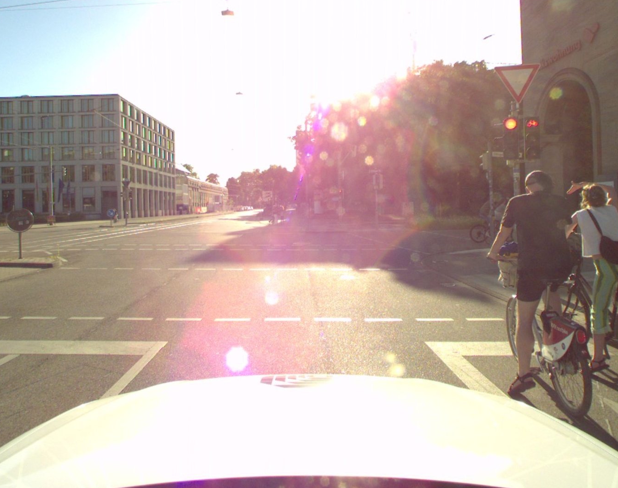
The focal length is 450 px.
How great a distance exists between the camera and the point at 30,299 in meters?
7.58

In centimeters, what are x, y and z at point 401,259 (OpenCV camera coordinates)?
(271, 42, 1365)

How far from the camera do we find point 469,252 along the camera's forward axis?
562 inches

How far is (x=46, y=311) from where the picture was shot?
6.70m

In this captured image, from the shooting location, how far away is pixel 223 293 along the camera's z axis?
817 cm

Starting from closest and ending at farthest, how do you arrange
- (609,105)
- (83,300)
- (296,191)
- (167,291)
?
(83,300)
(167,291)
(609,105)
(296,191)

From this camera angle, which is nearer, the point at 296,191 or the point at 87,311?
the point at 87,311

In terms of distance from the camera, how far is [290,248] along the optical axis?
16.7 metres

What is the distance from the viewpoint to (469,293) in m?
8.21

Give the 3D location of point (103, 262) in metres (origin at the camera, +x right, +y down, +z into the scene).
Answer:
(-5.88, 0.51, 12.53)

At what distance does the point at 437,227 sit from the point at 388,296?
57.1 feet

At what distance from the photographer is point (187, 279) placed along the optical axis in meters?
9.62

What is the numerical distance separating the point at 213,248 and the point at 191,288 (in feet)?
27.9

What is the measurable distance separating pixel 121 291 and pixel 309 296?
11.5 ft

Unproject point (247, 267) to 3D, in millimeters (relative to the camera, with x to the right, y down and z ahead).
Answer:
(-1668, 574, 11810)

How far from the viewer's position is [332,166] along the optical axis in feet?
159

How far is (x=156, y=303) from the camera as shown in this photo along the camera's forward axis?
7.26 meters

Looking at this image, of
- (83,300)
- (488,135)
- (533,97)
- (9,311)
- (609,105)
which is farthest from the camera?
(488,135)

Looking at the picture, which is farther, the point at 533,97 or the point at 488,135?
the point at 488,135

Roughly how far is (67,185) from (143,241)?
64.1m

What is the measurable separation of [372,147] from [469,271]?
33842 mm

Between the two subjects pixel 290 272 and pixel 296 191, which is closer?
pixel 290 272

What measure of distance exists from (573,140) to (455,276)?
280 inches
